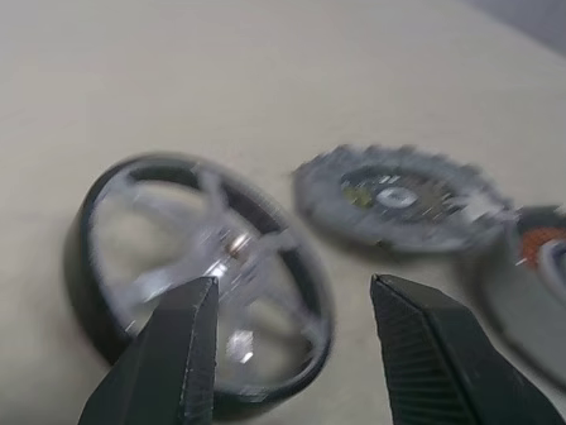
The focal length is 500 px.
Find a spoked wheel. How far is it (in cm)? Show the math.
Pixel: (171, 208)
Edge pixels: (72, 224), (331, 336)
Apparent size = sqrt((331 - 72)^2 + (336 - 224)^2) = 282 px
Physical size ≈ 8.0 cm
Depth = focal length * physical size / apparent size = 500 * 8.0 / 282 = 14.2 cm
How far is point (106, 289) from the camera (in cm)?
11.9
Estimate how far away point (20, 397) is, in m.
0.127
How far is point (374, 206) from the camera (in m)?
0.217
